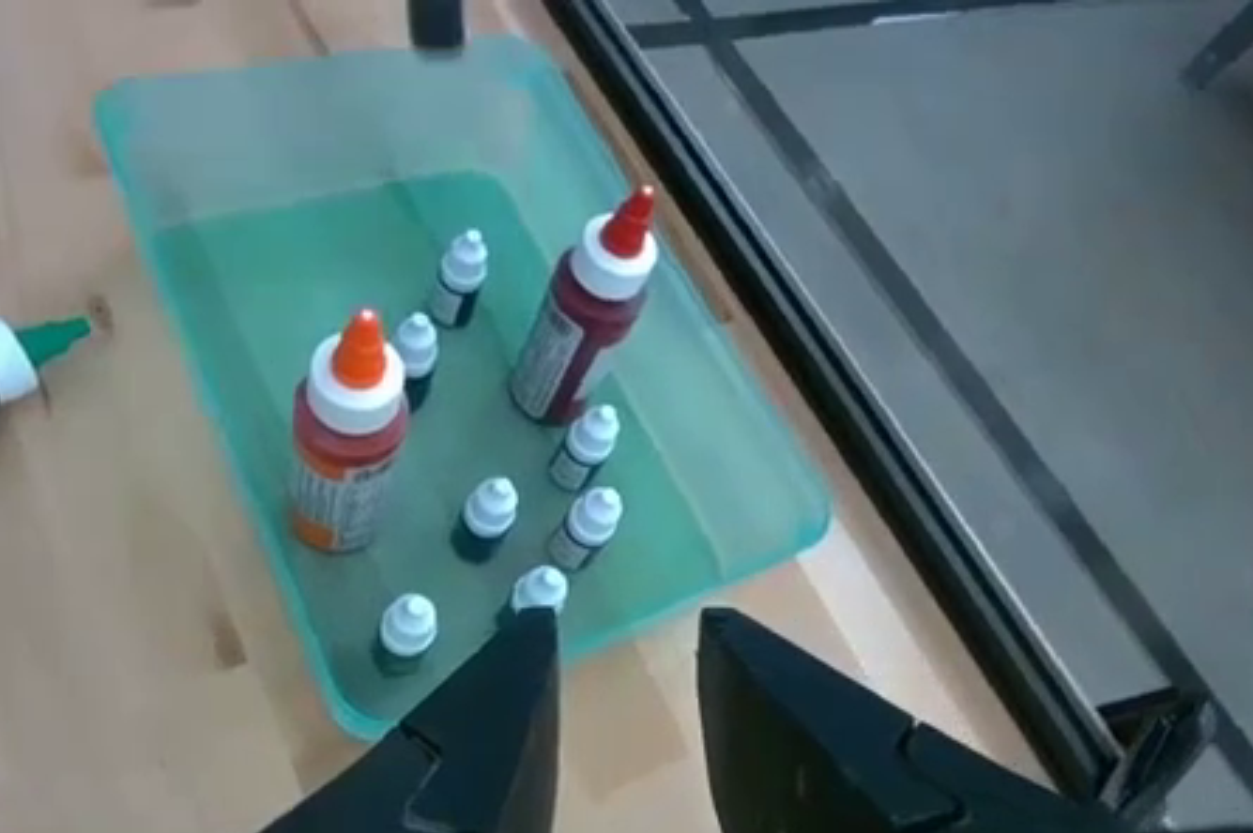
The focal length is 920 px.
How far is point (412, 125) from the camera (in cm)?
40.5
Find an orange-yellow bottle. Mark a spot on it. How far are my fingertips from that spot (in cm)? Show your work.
Where the fingertips would meet: at (650, 661), depth ≈ 10.9 cm
Orange-yellow bottle: at (347, 395), depth ≈ 25.9 cm
Forward = object depth − fingertip depth = 25.9 − 10.9 = 15.0 cm
Right of the fingertips ≈ -7.1 cm
Down from the fingertips ≈ -4.9 cm
Total distance = √(forward² + right² + down²) = √(15.0² + (-7.1)² + (-4.9)²) = 17.3 cm
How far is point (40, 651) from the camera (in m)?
0.30
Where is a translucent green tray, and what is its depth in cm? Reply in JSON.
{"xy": [302, 170], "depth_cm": 39.7}
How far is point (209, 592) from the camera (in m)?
0.32
